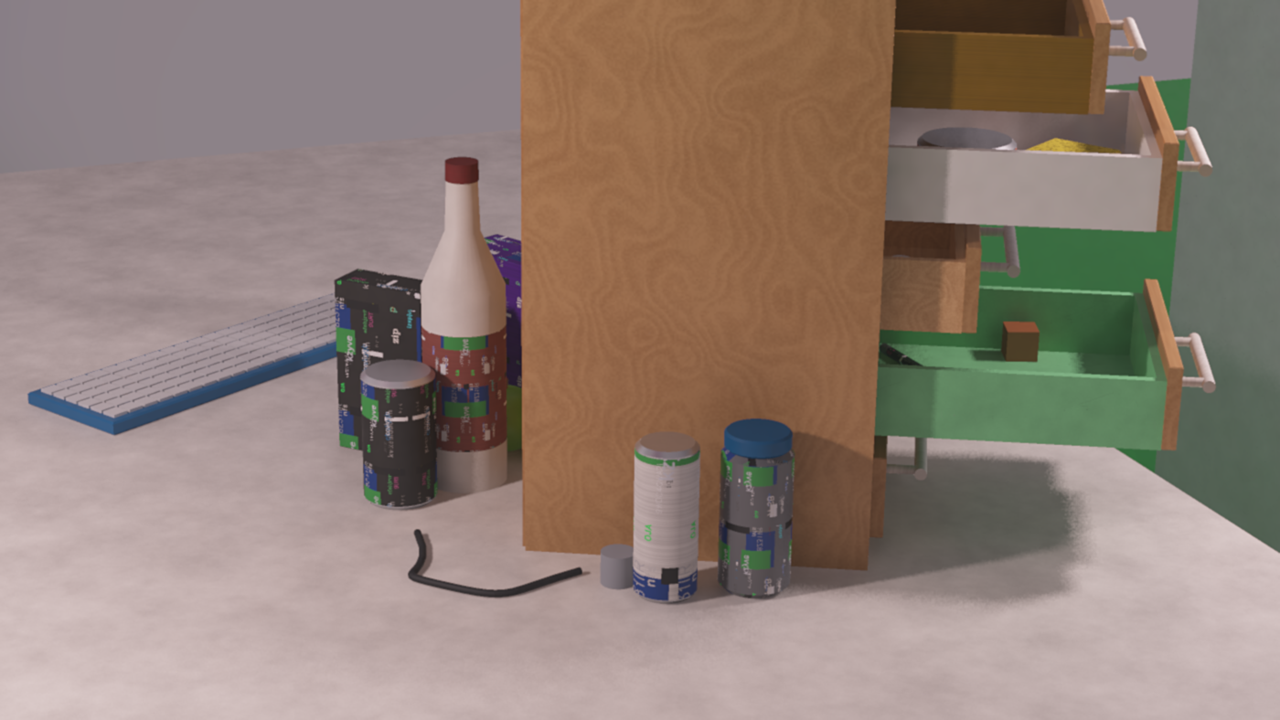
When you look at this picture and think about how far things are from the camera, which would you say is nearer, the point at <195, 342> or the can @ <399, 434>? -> The can @ <399, 434>
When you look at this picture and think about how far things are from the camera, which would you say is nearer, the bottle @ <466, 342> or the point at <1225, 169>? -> The bottle @ <466, 342>
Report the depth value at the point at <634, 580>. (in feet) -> About 6.4 feet
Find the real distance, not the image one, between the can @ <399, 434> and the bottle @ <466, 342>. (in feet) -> About 0.3 feet
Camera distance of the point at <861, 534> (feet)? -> About 6.6 feet
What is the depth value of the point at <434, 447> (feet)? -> About 7.0 feet
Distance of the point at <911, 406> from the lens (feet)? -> About 6.5 feet
